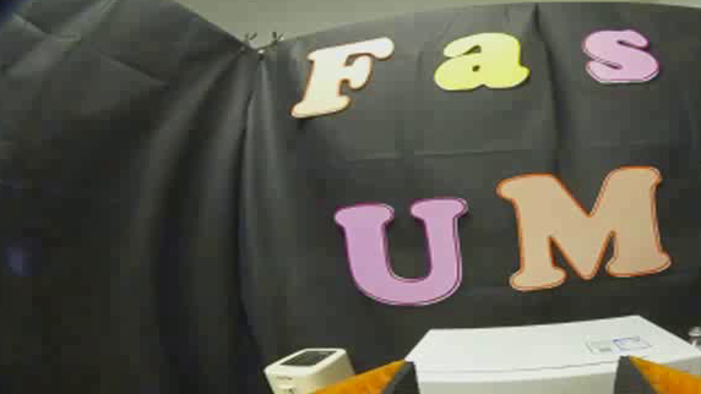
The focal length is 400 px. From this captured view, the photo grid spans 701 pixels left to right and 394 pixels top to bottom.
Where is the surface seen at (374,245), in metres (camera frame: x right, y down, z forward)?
(0.051, 0.121, 0.870)

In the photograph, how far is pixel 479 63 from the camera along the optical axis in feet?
2.828

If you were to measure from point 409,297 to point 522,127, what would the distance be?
0.495 meters

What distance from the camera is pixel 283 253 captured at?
0.963m

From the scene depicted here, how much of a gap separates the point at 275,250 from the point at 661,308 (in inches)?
36.25

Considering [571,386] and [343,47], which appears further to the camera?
[343,47]

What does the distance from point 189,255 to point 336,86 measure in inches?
23.48

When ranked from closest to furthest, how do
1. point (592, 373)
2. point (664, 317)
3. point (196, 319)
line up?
point (592, 373), point (664, 317), point (196, 319)

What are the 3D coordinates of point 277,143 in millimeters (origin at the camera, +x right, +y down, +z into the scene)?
(-200, -155, 1026)

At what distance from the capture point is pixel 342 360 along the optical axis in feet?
2.729

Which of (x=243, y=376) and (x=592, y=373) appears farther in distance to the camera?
(x=243, y=376)

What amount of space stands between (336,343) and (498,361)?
0.485 meters

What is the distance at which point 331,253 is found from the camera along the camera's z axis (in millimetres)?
914

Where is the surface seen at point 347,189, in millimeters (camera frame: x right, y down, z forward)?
(-8, -21, 921)

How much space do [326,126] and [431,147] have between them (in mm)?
283

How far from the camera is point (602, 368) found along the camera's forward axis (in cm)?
37.2

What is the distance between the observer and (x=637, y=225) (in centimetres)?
64.5

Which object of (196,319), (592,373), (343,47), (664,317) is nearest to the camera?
(592,373)

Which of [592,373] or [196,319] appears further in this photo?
[196,319]

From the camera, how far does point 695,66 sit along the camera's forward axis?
64.1 centimetres

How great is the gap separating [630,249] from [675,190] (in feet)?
0.624

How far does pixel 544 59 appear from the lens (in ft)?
2.637

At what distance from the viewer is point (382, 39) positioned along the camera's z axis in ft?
3.206
